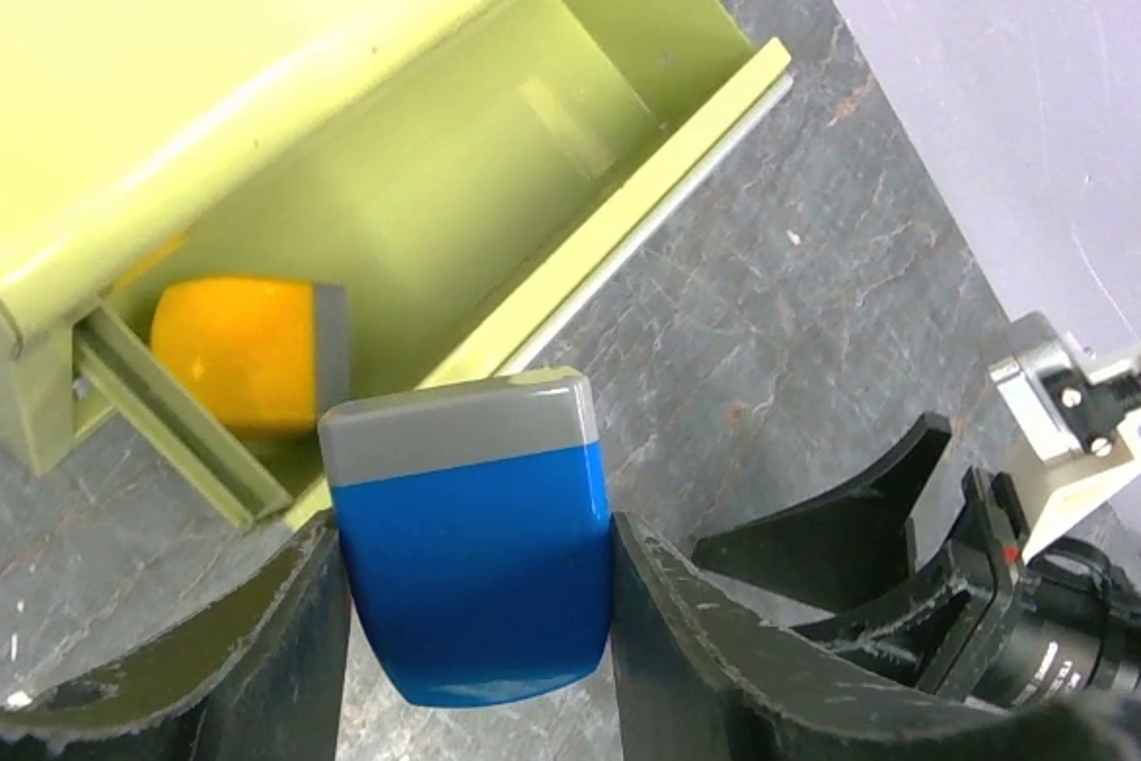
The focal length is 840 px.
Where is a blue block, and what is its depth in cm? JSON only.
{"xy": [460, 462], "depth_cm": 12.9}
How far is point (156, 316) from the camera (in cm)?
21.9
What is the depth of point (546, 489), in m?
0.131
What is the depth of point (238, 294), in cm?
22.6
